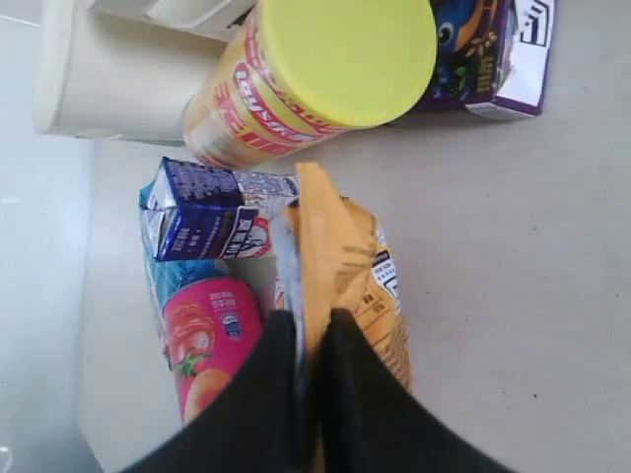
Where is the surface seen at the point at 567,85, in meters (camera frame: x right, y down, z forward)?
(0.098, -0.051, 0.190)

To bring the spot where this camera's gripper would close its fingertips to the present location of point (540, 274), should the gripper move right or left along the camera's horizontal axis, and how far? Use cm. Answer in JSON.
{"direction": "right", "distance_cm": 9.0}

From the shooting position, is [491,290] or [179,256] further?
[179,256]

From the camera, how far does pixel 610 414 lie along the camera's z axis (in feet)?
0.548

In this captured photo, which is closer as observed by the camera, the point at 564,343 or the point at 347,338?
the point at 347,338

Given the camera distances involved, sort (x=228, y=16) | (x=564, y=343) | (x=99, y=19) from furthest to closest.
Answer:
1. (x=99, y=19)
2. (x=228, y=16)
3. (x=564, y=343)

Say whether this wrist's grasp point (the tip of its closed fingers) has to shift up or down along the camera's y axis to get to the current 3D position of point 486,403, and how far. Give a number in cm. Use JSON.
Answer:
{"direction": "down", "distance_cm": 4.7}

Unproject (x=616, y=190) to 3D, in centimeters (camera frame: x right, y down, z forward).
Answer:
(10.6, -0.9, 17.2)

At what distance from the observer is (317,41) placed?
0.174m

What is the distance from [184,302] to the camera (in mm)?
342

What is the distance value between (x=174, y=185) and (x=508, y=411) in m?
0.191

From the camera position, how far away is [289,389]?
0.268ft

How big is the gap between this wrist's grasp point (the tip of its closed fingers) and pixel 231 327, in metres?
0.223

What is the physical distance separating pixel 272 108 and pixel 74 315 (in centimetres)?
86.2

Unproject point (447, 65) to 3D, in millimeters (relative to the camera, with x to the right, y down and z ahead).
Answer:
(55, -62, 201)

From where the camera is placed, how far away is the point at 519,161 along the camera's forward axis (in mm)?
204

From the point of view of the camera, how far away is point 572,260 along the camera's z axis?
183mm

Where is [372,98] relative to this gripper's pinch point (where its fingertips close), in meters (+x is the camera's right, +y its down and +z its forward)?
(0.022, -0.076, 0.063)

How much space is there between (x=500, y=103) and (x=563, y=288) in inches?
2.91

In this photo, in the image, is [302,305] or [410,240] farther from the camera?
[410,240]

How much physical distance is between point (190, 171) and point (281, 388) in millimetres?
210

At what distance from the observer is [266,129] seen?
0.221 metres

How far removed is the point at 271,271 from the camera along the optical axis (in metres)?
0.360

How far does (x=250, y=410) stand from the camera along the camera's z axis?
74mm

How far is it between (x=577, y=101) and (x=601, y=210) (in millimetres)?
43

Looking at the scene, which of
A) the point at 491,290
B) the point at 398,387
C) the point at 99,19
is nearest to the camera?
the point at 398,387

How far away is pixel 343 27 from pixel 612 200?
0.373 feet
